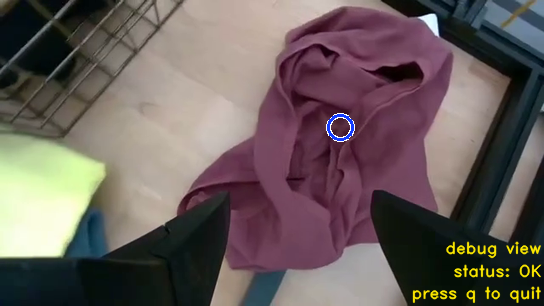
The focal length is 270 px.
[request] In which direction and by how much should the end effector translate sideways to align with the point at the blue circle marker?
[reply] Right by 39 mm
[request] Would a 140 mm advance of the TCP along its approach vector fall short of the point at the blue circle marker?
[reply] No
